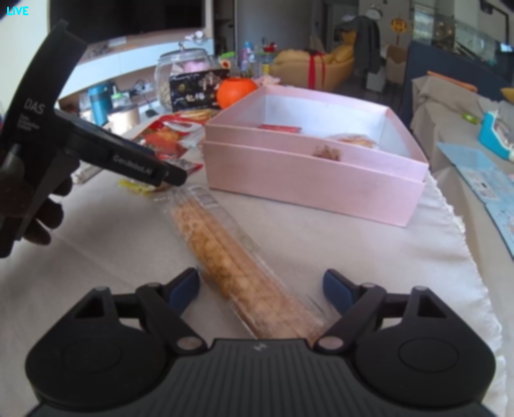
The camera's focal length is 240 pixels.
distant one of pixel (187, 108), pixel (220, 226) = pixel (187, 108)
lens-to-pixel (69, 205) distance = 222 mm
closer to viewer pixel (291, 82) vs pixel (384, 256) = pixel (384, 256)
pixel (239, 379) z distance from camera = 43 mm
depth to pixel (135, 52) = 1422 mm
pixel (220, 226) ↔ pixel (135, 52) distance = 2120 mm
